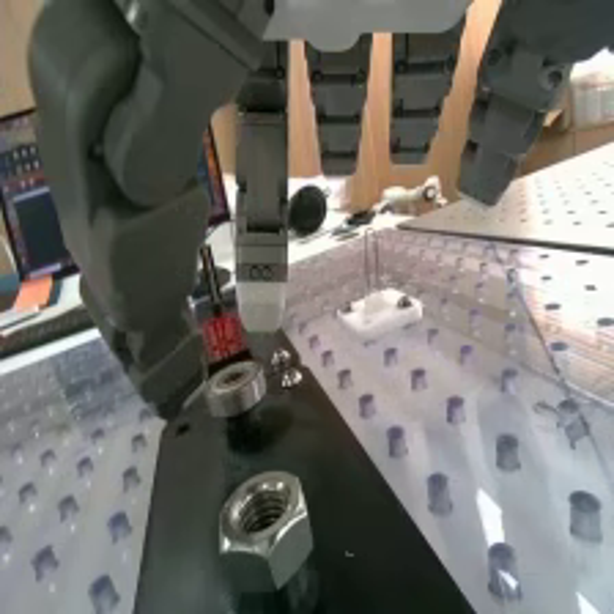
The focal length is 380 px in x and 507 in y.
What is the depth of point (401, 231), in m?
0.42
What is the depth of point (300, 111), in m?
2.40
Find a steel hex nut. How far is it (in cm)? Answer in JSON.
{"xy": [278, 533], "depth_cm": 7.3}
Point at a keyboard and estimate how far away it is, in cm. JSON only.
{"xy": [75, 322], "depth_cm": 79.1}
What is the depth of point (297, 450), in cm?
12.4
